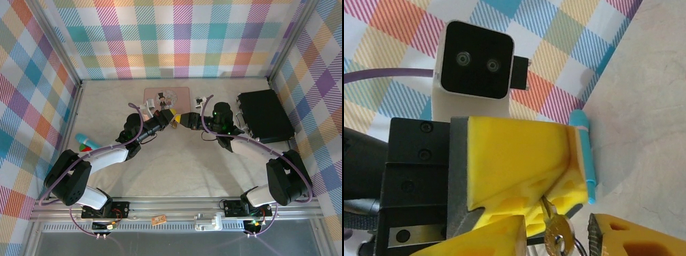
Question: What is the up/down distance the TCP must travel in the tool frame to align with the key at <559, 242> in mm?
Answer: Down: 3 millimetres

